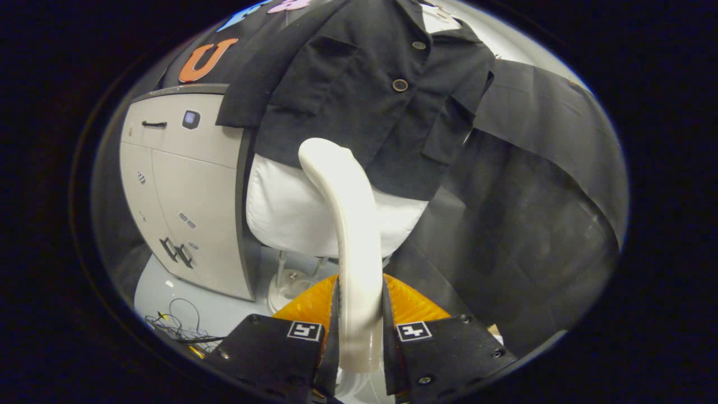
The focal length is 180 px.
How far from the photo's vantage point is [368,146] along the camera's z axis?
25.4cm

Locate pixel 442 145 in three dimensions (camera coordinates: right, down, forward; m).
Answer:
(0.147, -0.125, 0.298)

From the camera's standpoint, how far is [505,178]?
613 mm

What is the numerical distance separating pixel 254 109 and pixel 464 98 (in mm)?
378

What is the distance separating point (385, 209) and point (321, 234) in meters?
0.124

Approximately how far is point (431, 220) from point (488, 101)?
85.1 cm

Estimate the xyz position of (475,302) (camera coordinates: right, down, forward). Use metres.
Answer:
(0.545, 0.555, 0.623)

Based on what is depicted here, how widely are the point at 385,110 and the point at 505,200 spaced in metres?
0.711

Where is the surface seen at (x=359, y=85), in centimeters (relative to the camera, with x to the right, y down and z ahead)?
(-0.7, -19.2, 20.3)

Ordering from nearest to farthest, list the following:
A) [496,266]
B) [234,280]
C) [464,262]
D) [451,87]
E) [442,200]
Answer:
[451,87], [234,280], [496,266], [464,262], [442,200]

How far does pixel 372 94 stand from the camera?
215 mm

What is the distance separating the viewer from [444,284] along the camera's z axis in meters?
0.820

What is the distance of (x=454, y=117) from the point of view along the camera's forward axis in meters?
0.278

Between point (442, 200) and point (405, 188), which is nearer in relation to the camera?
point (405, 188)

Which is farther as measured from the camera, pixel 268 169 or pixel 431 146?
pixel 431 146

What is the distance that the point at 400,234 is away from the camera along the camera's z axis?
0.369 m

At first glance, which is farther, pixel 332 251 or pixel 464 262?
pixel 464 262

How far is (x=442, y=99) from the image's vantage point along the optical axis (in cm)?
24.7

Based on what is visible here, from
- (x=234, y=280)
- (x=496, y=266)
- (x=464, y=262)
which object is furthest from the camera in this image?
(x=464, y=262)

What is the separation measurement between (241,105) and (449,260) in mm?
1042

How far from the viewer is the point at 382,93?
217 millimetres

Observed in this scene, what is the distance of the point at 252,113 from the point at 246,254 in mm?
472

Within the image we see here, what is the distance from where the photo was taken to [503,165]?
0.620 m
